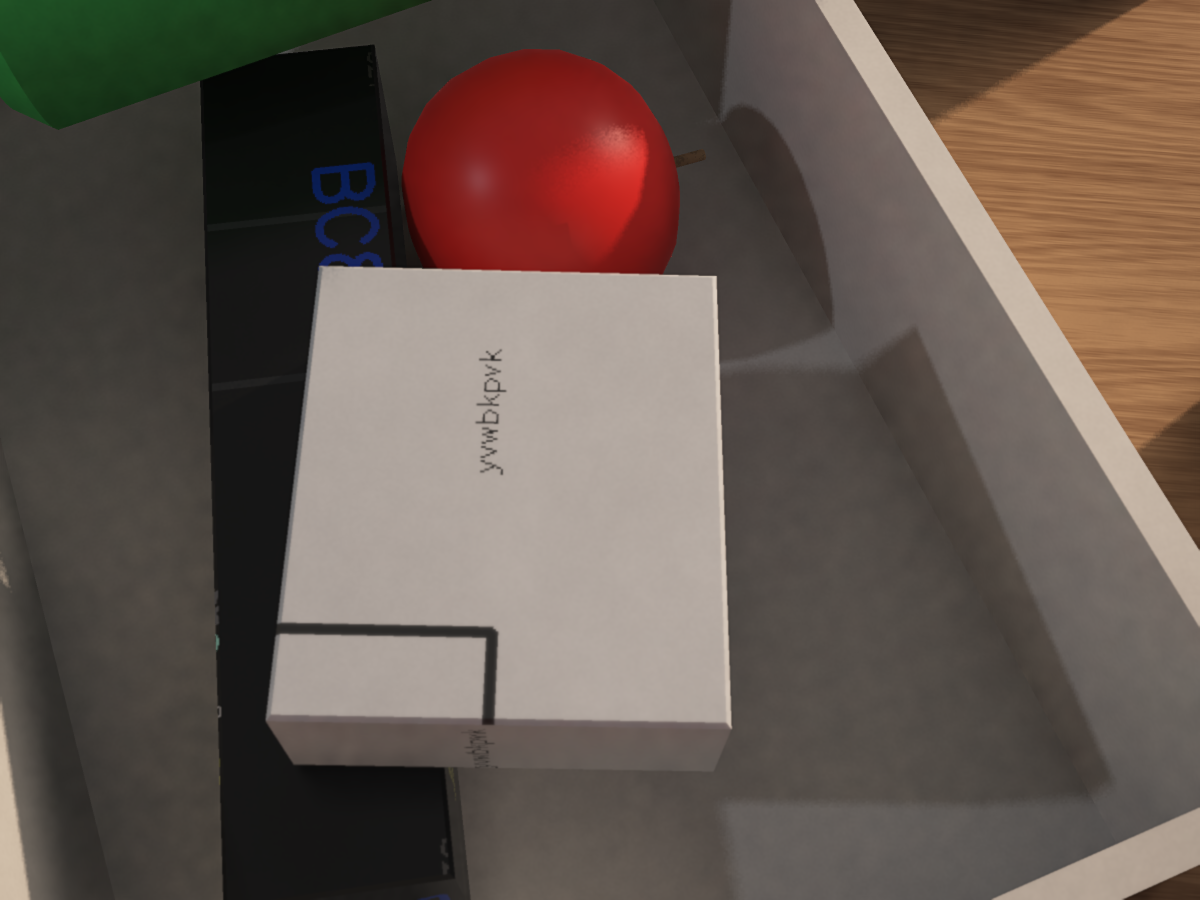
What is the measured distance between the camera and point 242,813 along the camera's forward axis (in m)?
0.24

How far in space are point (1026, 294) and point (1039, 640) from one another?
0.07 meters

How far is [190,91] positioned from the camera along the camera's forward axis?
0.36 m

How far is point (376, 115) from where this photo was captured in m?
0.30

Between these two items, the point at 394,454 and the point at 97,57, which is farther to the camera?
the point at 97,57

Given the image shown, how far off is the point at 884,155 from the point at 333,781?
15.5 centimetres

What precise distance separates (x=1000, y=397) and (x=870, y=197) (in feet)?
0.17

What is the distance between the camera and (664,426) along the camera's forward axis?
0.24 m

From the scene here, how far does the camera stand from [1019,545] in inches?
10.88

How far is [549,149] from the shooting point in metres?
0.28

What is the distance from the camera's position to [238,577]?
0.26m

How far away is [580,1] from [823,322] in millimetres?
113

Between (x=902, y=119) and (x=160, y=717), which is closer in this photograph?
(x=902, y=119)

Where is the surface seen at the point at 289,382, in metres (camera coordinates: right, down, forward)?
(-0.060, -0.013, 0.274)

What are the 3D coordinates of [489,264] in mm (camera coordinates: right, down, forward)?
(-22, -37, 283)

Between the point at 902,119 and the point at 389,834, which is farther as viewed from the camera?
the point at 902,119

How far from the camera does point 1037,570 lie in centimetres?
27.3
